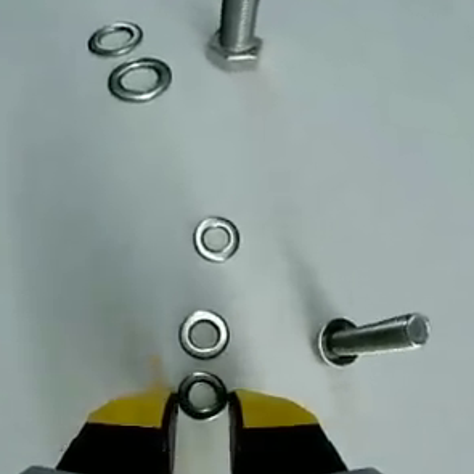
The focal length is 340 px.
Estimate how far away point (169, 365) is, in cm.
12.8
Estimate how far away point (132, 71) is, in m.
0.18
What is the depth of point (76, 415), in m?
0.12
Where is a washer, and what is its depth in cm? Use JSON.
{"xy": [203, 317], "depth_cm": 13.4}
